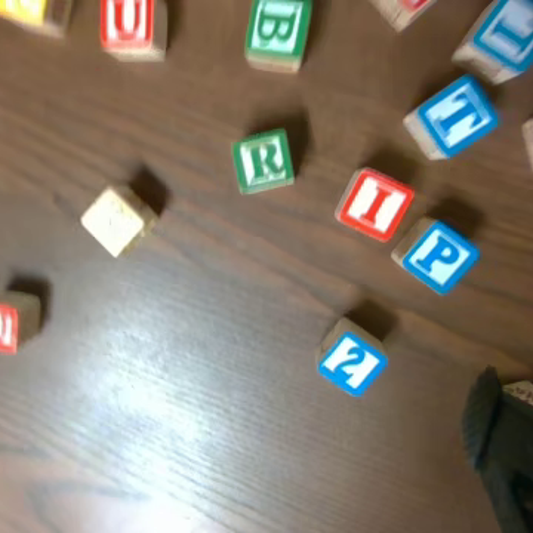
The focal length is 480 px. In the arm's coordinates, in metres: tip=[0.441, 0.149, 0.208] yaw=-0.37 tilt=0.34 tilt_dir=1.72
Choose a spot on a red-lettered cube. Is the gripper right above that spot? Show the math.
Red-lettered cube: at (376, 200)
Where the gripper would land: (268, 274)
Error right in the image ≈ 0.058 m
Error up in the image ≈ 0.047 m
Image right, in the arm's axes = (cos(yaw), sin(yaw)) = (cos(-0.37), sin(-0.37)) = (0.932, -0.362)
Image up, in the arm's axes = (-sin(yaw), cos(yaw)) = (0.362, 0.932)
Move = error right · image right + error up · image up = 0.058 · (0.932, -0.362) + 0.047 · (0.362, 0.932) = (0.071, 0.023) m
Target = tip + move = (0.441, 0.149) + (0.071, 0.023) = (0.512, 0.172) m
Distance to move = √(0.071² + 0.023²) = 0.075 m
Lined up (within 0.02 m)? 0.075 ≥ 0.02, so no
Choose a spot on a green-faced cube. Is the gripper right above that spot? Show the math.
Green-faced cube: at (261, 153)
Where the gripper would land: (268, 274)
Error right in the image ≈ -0.004 m
Error up in the image ≈ 0.071 m
Image right, in the arm's axes = (cos(yaw), sin(yaw)) = (cos(-0.37), sin(-0.37)) = (0.932, -0.362)
Image up, in the arm's axes = (-sin(yaw), cos(yaw)) = (0.362, 0.932)
Move = error right · image right + error up · image up = -0.004 · (0.932, -0.362) + 0.071 · (0.362, 0.932) = (0.022, 0.068) m
Target = tip + move = (0.441, 0.149) + (0.022, 0.068) = (0.463, 0.217) m
Distance to move = √(0.022² + 0.068²) = 0.071 m
Lined up (within 0.02 m)? 0.071 ≥ 0.02, so no
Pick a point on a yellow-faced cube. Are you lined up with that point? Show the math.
Yellow-faced cube: at (119, 219)
Where the gripper would land: (268, 274)
Error right in the image ≈ -0.087 m
Error up in the image ≈ 0.034 m
Image right, in the arm's axes = (cos(yaw), sin(yaw)) = (cos(-0.37), sin(-0.37)) = (0.932, -0.362)
Image up, in the arm's axes = (-sin(yaw), cos(yaw)) = (0.362, 0.932)
Move = error right · image right + error up · image up = -0.087 · (0.932, -0.362) + 0.034 · (0.362, 0.932) = (-0.069, 0.063) m
Target = tip + move = (0.441, 0.149) + (-0.069, 0.063) = (0.372, 0.212) m
Distance to move = √((-0.069)² + 0.063²) = 0.093 m
Lined up (within 0.02 m)? 0.093 ≥ 0.02, so no
